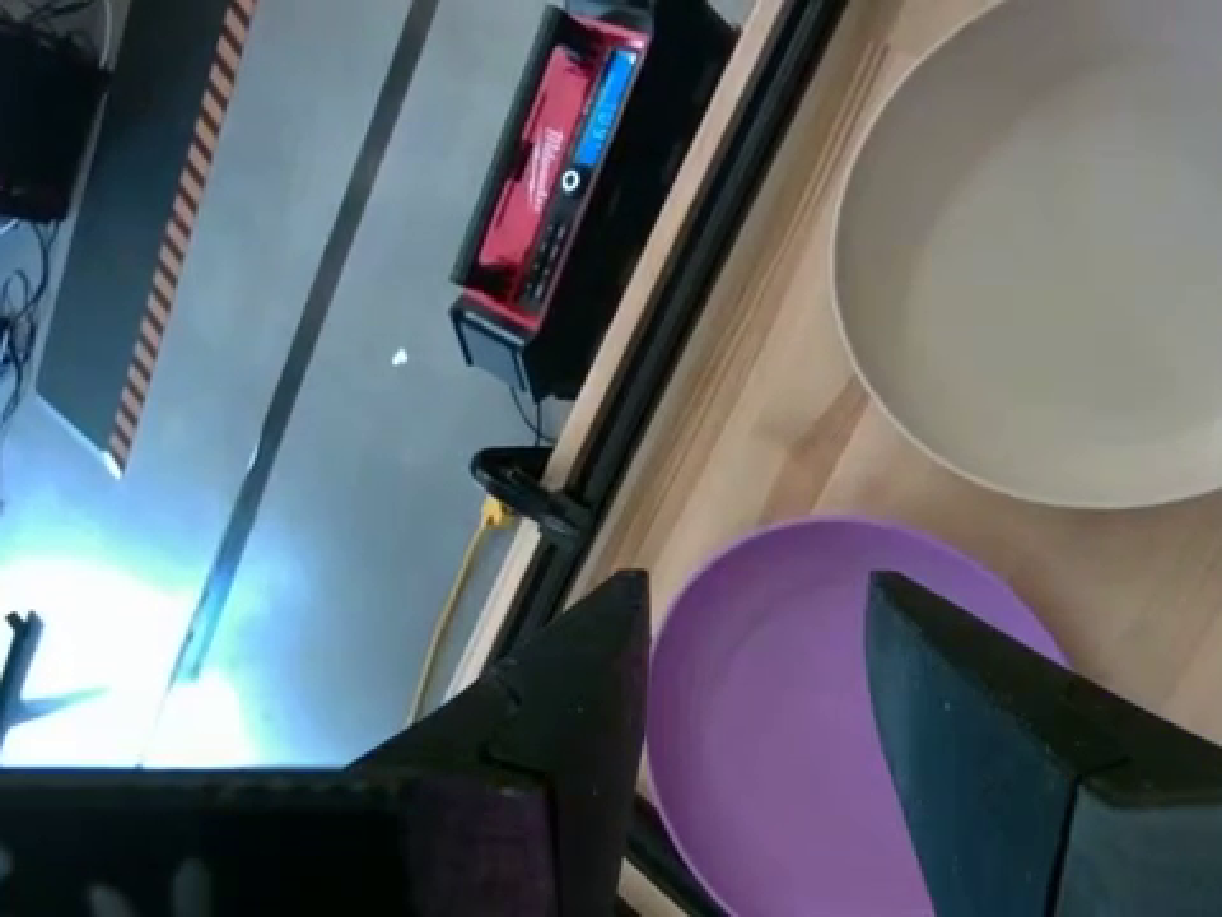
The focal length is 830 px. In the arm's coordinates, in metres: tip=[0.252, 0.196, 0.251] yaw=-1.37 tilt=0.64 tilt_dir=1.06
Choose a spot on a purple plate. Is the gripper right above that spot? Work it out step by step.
Purple plate: pixel (775, 793)
Where the gripper would land: (1035, 540)
Error right in the picture ≈ -0.114 m
Error up in the picture ≈ -0.120 m
Picture right, in the arm's axes = (cos(yaw), sin(yaw)) = (cos(-1.37), sin(-1.37)) = (0.199, -0.980)
Picture up, in the arm's axes = (-sin(yaw), cos(yaw)) = (0.980, 0.199)
Move = error right × picture right + error up × picture up = -0.114 × (0.199, -0.980) + (-0.120) × (0.980, 0.199) = (-0.140, 0.088) m
New position = tip + move = (0.252, 0.196) + (-0.140, 0.088) = (0.112, 0.284) m
Distance to move = √((-0.140)² + 0.088²) = 0.165 m
Lined up (within 0.02 m)? 0.165 ≥ 0.02, so no
